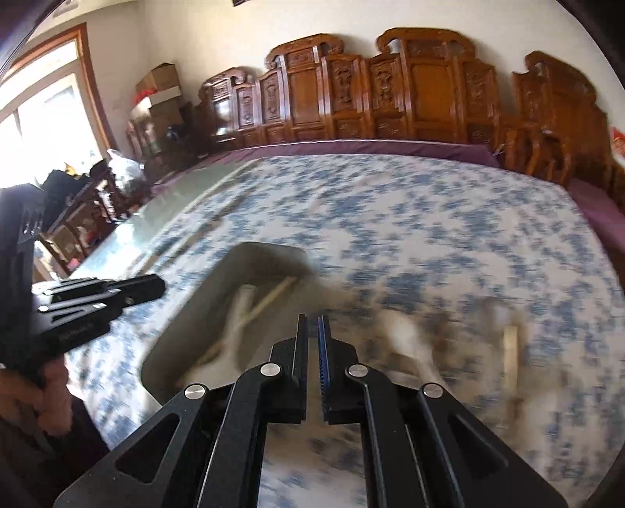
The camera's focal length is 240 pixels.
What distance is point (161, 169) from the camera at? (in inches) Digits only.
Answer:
58.1
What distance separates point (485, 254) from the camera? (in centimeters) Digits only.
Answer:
26.6
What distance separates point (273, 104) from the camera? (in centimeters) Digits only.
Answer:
127.0
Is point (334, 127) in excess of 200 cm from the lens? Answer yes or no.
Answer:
no
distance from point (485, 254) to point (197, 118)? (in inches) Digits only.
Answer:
84.8
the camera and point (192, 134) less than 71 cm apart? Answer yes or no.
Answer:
no
